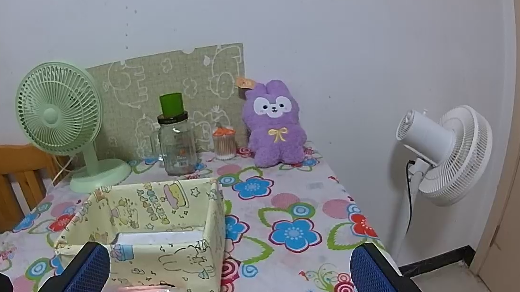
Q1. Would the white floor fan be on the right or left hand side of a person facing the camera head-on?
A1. left

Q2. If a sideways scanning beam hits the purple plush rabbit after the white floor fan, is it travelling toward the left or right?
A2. left

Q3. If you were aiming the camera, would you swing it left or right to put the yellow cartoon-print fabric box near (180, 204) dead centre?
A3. left

